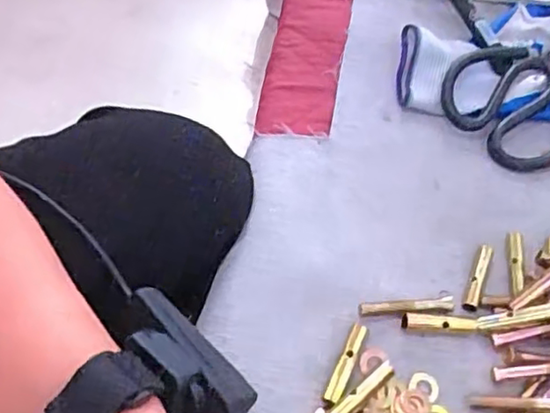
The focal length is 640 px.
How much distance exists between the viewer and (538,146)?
431mm

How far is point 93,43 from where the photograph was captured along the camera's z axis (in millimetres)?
1063

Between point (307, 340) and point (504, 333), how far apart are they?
10.9cm

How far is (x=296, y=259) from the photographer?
377 millimetres

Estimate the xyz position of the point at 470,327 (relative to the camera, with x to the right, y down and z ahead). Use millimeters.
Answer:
(108, 67, 354)

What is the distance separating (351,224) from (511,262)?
0.325 ft

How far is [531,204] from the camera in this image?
16.04 inches

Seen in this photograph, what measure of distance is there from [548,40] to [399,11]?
11.5 centimetres

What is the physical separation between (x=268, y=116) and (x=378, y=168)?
0.082 metres

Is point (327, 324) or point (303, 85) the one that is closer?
point (327, 324)

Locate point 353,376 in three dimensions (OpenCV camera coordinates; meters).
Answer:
(0.040, 0.087, 0.332)

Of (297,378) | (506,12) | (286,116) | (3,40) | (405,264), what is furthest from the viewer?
(3,40)

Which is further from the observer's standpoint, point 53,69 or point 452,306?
point 53,69

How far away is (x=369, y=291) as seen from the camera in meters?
0.368

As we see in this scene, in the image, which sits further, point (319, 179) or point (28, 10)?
point (28, 10)

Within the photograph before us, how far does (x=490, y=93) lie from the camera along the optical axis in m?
0.447

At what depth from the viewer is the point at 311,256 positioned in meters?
0.379

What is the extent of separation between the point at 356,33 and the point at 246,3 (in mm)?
627

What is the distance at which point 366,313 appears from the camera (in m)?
0.347

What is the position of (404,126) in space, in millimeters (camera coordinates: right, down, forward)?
(90, -56, 439)

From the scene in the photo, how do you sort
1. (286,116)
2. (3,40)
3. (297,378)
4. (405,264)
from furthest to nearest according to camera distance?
(3,40)
(286,116)
(405,264)
(297,378)

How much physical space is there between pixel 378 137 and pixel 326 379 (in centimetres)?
17.3

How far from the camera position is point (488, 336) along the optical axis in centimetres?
35.3
